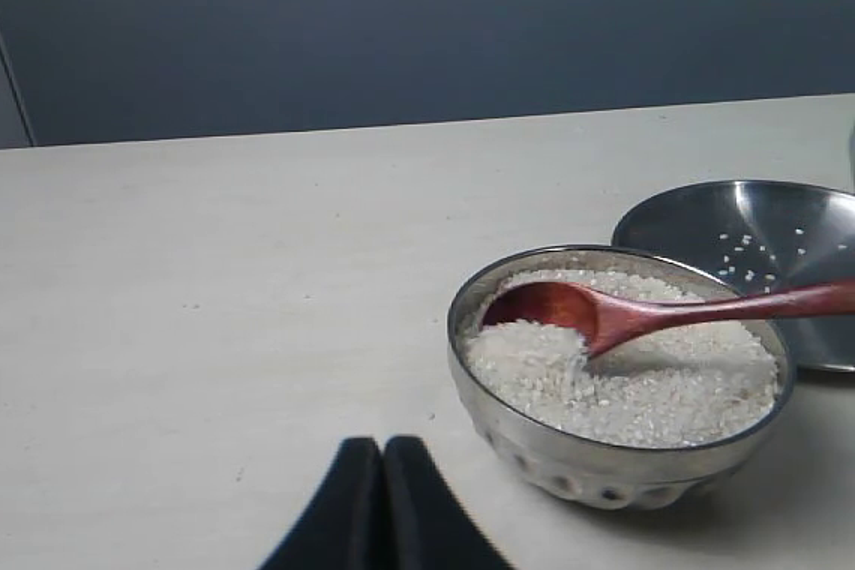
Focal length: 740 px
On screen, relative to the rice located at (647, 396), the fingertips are lower.
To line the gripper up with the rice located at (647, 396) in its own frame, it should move 12.5cm to the right and 9.1cm down.
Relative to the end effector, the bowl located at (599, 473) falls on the right.
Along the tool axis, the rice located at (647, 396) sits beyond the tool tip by 20.4cm.
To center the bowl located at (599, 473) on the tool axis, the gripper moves 8.6cm to the right and 9.3cm down.
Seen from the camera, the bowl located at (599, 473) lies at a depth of 28.8cm.
